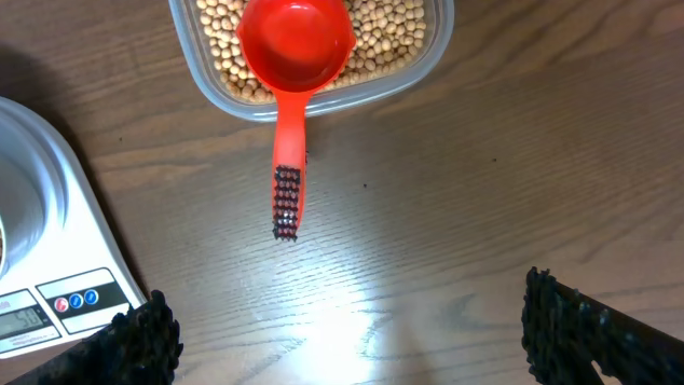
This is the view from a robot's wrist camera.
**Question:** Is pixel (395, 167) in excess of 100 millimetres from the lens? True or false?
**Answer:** true

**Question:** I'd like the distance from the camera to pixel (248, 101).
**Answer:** 224 millimetres

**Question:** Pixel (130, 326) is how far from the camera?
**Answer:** 81 millimetres

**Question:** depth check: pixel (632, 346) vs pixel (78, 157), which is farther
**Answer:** pixel (78, 157)

